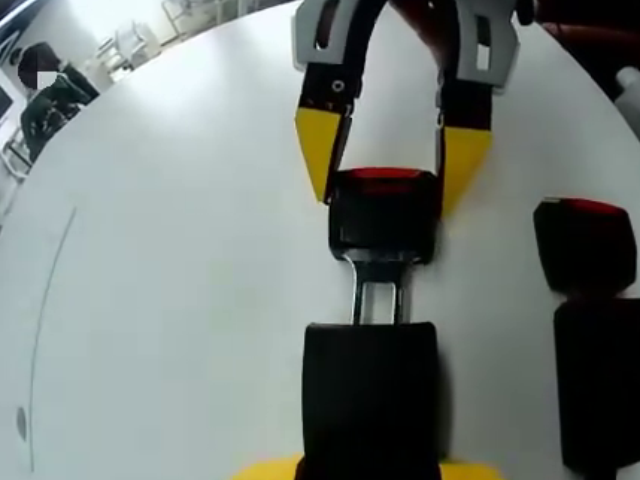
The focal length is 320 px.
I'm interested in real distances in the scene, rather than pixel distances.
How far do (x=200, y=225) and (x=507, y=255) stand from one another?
188mm

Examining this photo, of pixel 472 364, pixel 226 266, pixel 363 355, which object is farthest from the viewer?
pixel 226 266

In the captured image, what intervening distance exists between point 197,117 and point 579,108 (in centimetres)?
34.3

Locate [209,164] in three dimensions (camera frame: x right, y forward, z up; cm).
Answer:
(-8.7, 23.5, 6.2)

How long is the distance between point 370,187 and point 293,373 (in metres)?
0.096

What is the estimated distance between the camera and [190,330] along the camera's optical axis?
16.9 cm

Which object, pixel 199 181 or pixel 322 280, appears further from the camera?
pixel 199 181

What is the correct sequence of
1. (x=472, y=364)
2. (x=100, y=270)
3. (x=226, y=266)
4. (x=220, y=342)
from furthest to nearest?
(x=100, y=270)
(x=226, y=266)
(x=220, y=342)
(x=472, y=364)

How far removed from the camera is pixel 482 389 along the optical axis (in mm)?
115

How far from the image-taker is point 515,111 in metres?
0.192

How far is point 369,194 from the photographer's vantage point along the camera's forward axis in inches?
5.75

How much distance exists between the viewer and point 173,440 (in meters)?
0.139

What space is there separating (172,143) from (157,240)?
112 millimetres

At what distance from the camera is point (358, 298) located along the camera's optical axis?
0.143 meters

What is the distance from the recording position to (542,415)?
100 millimetres

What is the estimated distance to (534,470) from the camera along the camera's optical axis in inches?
3.46

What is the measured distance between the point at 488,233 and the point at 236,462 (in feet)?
0.584

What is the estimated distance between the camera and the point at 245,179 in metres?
0.213

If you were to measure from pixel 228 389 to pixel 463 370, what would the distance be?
117mm

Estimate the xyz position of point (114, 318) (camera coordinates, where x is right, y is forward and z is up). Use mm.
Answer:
(-154, 193, -47)

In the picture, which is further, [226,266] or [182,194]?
[182,194]

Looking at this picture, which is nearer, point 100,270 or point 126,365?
point 126,365

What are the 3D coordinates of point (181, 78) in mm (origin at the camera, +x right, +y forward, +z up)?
(-191, 361, 226)
